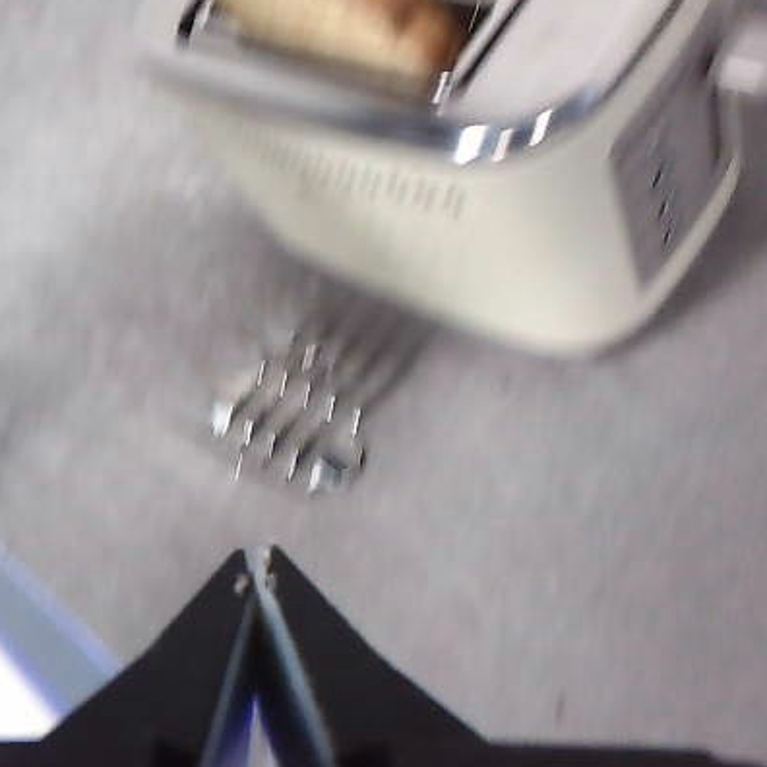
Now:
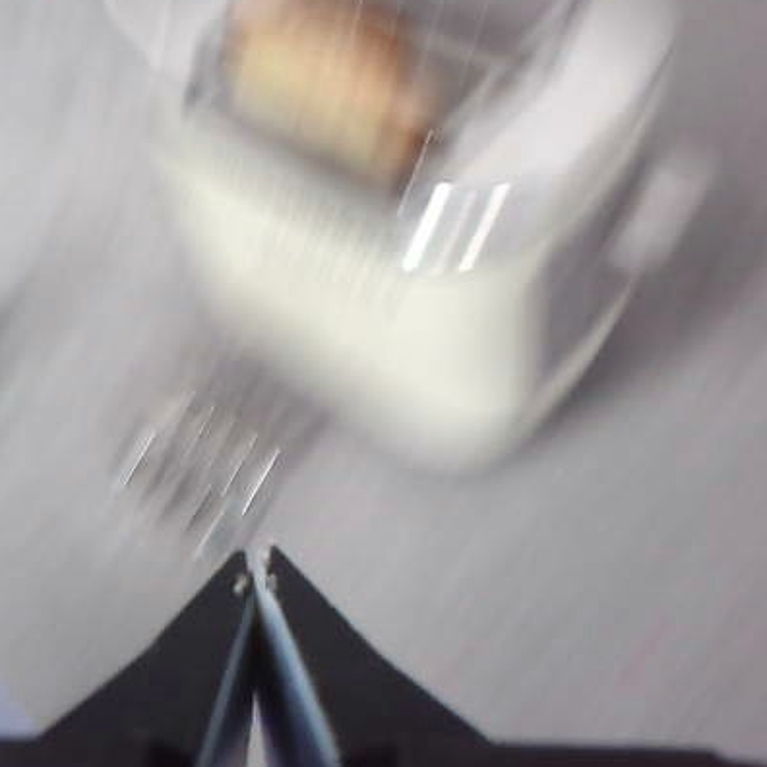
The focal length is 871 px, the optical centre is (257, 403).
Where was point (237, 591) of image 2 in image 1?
on the gripper
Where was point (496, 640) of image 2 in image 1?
[647, 559]
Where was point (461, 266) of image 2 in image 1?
[524, 150]
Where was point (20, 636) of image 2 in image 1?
[144, 614]
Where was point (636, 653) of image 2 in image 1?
out of view
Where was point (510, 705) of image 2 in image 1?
[672, 632]
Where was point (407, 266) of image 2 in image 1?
[460, 162]
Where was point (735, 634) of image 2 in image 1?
out of view
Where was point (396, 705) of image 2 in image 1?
on the gripper
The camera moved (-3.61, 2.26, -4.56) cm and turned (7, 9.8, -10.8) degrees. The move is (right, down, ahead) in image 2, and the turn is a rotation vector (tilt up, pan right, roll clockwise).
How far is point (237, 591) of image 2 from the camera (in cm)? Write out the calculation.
Match in image 1: it moves with the camera, so can't triangulate
Depth by eye ~ 11.2 cm
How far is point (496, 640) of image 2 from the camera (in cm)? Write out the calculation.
Match in image 1: (647, 559)
Lens distortion: small
With the camera's turn undone = (647, 559) rotated by (-7, -9.8, 10.8) degrees = (446, 715)
Shift in y = 715 - 640 = 75 px
Pixels from centre = 715 - 403 = 312 px
Depth = (focal length * move down - pixels from centre * move ahead) / shift = (871 * 2.26 - 312 * (-4.56)) / 75 = (1968.46 - (-1422.72)) / 75 = 3391.18 / 75 = 45.2 cm
